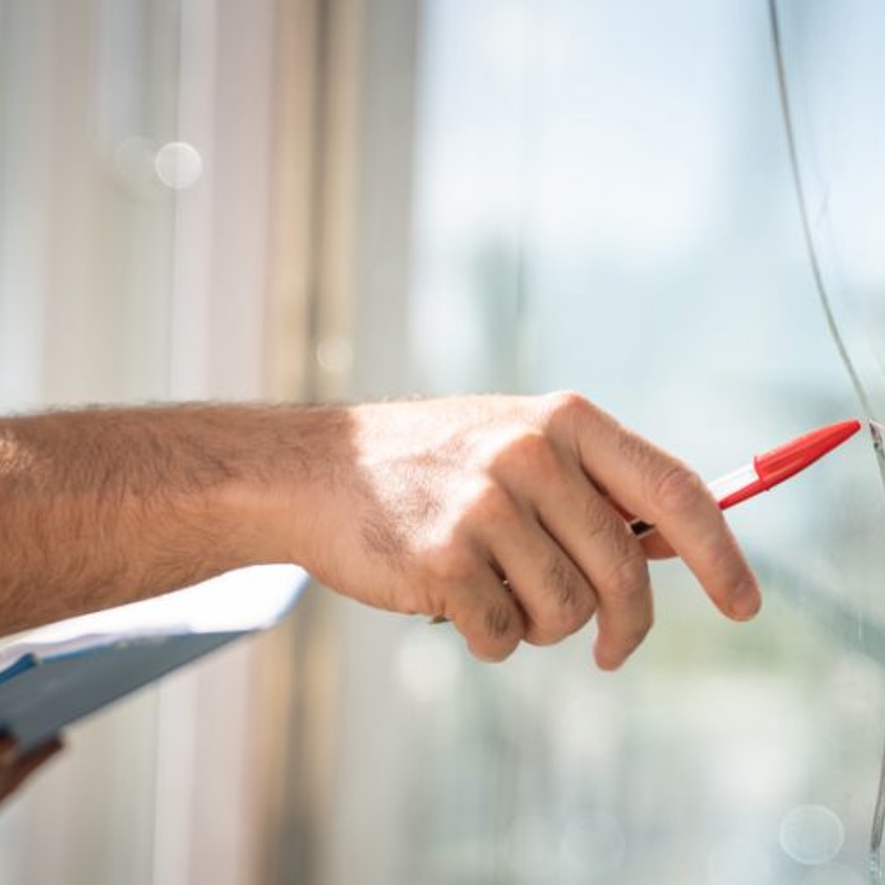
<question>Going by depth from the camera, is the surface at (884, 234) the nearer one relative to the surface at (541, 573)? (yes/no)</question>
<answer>No.</answer>
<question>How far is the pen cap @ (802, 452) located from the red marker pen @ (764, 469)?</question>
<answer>1.2 cm.</answer>
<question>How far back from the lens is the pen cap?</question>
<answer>56.9 cm.</answer>
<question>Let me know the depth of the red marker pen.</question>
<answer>57.2 cm.</answer>
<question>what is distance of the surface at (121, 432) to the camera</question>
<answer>67.2 cm.</answer>
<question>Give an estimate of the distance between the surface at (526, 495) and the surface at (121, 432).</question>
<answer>17.8 cm.</answer>
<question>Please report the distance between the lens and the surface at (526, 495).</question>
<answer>57.5 cm.</answer>
